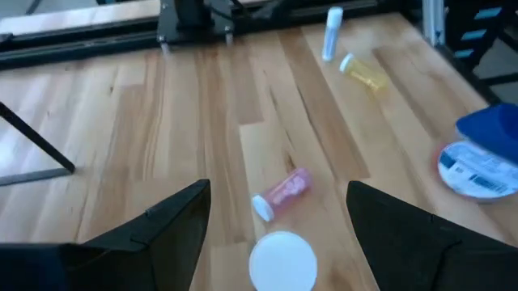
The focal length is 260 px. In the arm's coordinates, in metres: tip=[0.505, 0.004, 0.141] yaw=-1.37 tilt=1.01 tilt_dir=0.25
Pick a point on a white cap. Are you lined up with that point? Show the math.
White cap: at (282, 260)
Going straight down, the gripper lands at: (286, 254)
Gap right in the picture ≈ -0.002 m
Gap up in the picture ≈ -0.004 m
Picture right, in the arm's axes = (cos(yaw), sin(yaw)) = (cos(-1.37), sin(-1.37)) = (0.199, -0.980)
Picture up, in the arm's axes = (-sin(yaw), cos(yaw)) = (0.980, 0.199)
Move = gap right × picture right + gap up × picture up = -0.002 × (0.199, -0.980) + (-0.004) × (0.980, 0.199) = (-0.004, 0.001) m
Goal = tip + move = (0.505, 0.004) + (-0.004, 0.001) = (0.501, 0.005) m
Distance to move = √((-0.004)² + 0.001²) = 0.004 m
Lined up (within 0.02 m)? 0.004 < 0.02, so yes
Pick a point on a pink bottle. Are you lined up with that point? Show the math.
Pink bottle: at (282, 194)
Going straight down, the gripper lands at: (286, 254)
Gap right in the picture ≈ -0.001 m
Gap up in the picture ≈ 0.073 m
Picture right, in the arm's axes = (cos(yaw), sin(yaw)) = (cos(-1.37), sin(-1.37)) = (0.199, -0.980)
Picture up, in the arm's axes = (-sin(yaw), cos(yaw)) = (0.980, 0.199)
Move = gap right × picture right + gap up × picture up = -0.001 × (0.199, -0.980) + 0.073 × (0.980, 0.199) = (0.071, 0.016) m
Goal = tip + move = (0.505, 0.004) + (0.071, 0.016) = (0.576, 0.020) m
Distance to move = √(0.071² + 0.016²) = 0.073 m
Lined up (within 0.02 m)? 0.073 ≥ 0.02, so no
